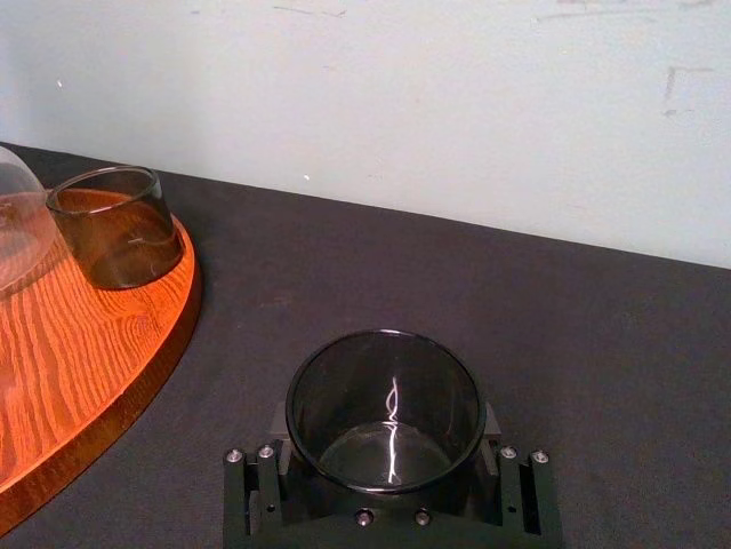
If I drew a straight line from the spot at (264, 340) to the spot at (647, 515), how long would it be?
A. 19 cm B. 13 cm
A
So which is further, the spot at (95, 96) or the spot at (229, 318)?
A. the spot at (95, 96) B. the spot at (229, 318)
A
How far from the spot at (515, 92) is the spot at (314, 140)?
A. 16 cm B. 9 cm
A
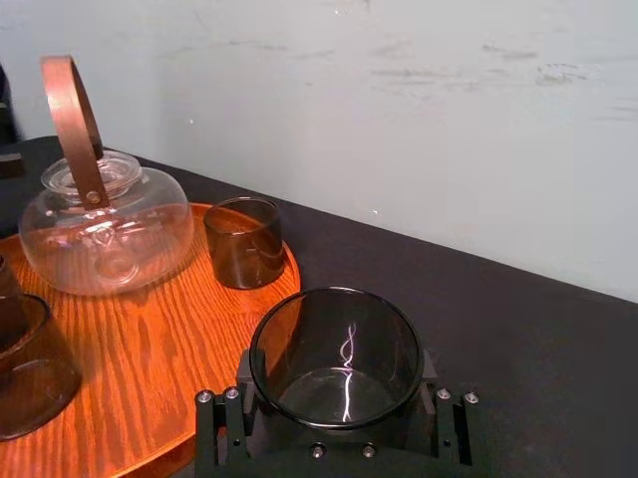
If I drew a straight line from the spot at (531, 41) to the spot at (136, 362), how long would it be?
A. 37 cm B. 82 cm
A
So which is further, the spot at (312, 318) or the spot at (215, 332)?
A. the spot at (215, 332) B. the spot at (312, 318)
A
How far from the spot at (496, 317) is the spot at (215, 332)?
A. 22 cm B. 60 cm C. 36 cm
A
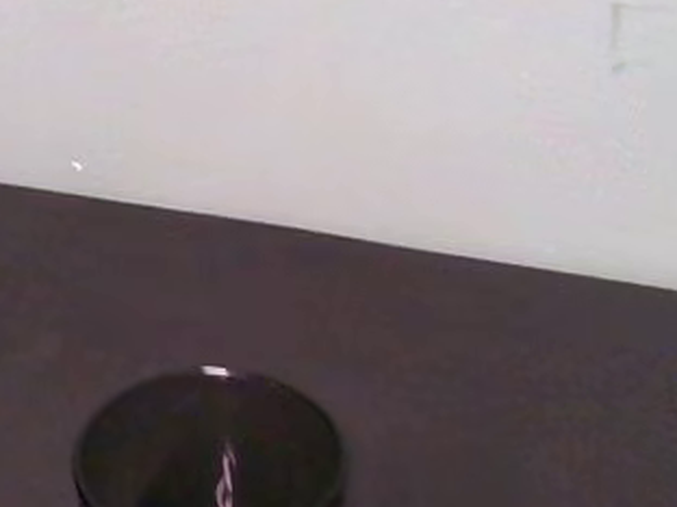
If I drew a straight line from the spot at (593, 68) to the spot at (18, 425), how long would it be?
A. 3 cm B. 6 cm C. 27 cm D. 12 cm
C
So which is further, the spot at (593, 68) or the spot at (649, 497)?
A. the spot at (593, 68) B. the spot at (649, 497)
A
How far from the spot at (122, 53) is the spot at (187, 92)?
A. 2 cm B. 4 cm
B
